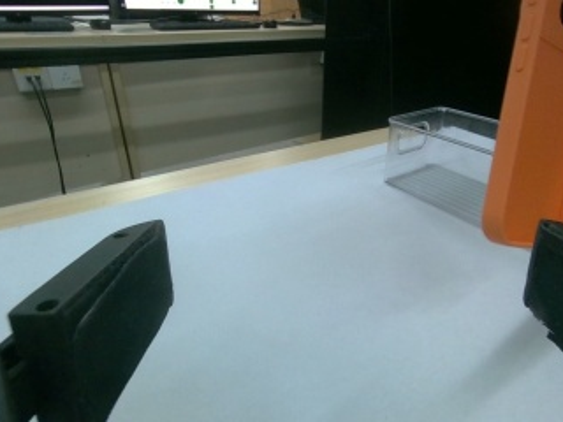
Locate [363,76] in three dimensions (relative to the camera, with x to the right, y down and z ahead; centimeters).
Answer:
(31.8, -52.1, 145.3)

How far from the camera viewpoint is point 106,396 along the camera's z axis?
68 mm

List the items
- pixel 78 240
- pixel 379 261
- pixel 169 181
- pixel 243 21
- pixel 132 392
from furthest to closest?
pixel 243 21, pixel 169 181, pixel 78 240, pixel 379 261, pixel 132 392

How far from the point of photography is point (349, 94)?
147.4 cm

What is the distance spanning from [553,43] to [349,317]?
191 millimetres

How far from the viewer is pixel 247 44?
46.47 inches

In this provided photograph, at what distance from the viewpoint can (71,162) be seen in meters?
1.346

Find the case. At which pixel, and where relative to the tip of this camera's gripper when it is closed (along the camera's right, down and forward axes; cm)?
(551, 132), offset (12.5, -4.8, 8.0)

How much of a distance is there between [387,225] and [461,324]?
0.408 feet

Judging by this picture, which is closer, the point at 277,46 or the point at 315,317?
the point at 315,317

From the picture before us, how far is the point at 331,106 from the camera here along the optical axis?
1.482 m

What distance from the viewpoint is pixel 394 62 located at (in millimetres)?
1431

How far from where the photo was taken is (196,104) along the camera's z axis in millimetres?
1512

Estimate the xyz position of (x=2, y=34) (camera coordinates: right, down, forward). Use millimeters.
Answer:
(-888, -566, 1271)

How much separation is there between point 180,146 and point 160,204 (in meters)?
1.230

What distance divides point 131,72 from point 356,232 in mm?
1260

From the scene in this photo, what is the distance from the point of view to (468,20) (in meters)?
1.145

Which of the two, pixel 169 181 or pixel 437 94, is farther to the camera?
pixel 437 94
